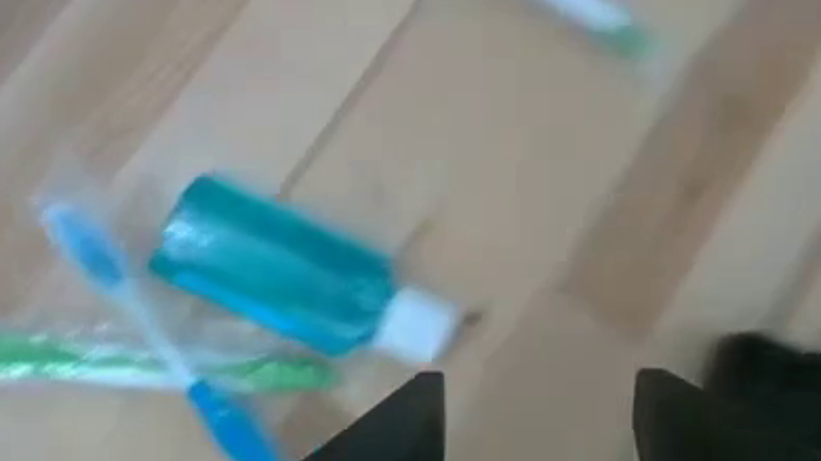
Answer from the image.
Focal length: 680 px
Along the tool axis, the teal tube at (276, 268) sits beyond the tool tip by 9.7cm.
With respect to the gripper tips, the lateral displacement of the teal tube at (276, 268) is 7.4cm left.
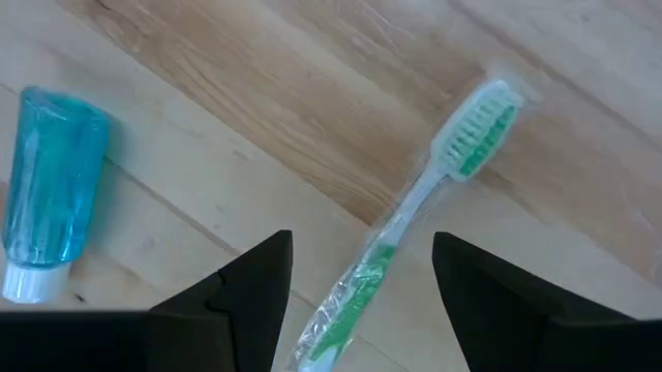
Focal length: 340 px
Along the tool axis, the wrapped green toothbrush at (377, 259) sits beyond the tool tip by 1.8cm.
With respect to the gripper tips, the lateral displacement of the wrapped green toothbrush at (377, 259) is 0.7cm right.
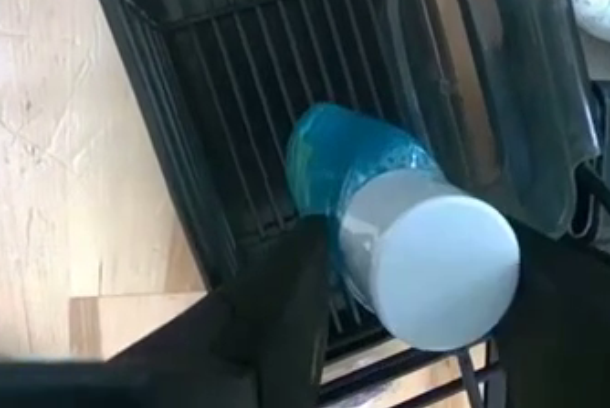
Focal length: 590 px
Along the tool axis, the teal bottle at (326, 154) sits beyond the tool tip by 1.5cm.
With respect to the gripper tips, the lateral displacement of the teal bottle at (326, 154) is 1.6cm left.
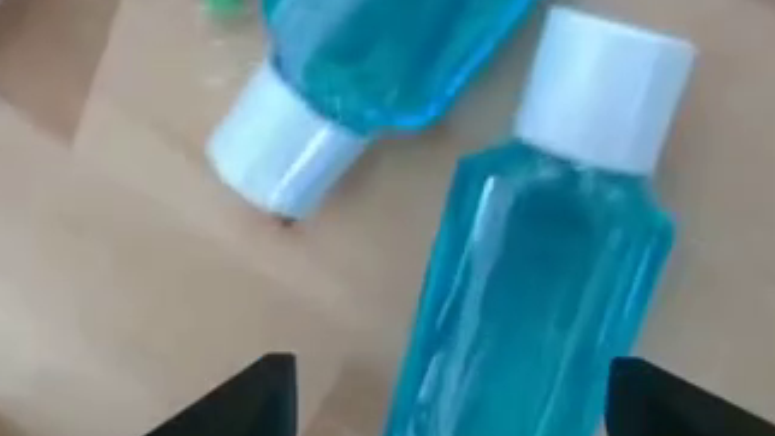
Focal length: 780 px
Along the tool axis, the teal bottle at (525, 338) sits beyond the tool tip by 1.3cm.
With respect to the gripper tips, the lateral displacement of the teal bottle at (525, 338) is 1.2cm right.
